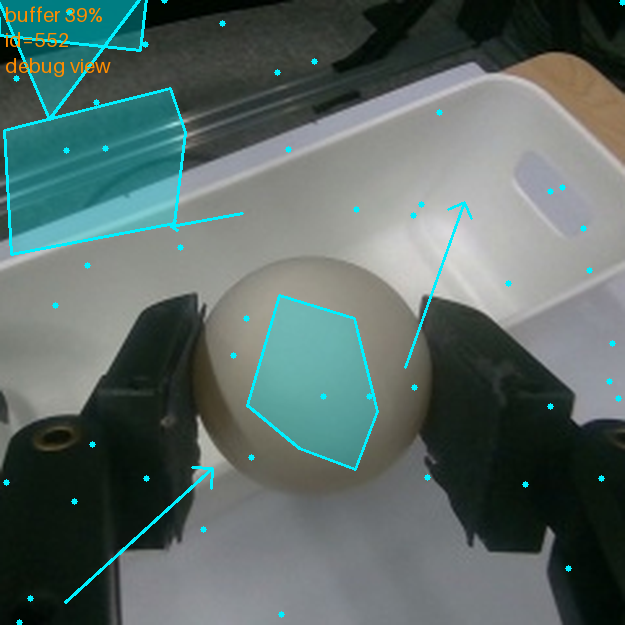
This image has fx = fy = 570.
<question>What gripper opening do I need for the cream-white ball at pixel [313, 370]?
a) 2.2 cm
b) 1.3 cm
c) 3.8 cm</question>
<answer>c</answer>
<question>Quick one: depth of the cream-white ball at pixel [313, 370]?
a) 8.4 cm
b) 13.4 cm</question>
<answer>a</answer>
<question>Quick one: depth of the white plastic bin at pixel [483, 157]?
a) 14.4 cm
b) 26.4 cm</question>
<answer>b</answer>
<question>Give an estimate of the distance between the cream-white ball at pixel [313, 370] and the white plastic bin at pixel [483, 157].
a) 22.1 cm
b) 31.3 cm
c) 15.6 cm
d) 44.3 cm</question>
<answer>a</answer>
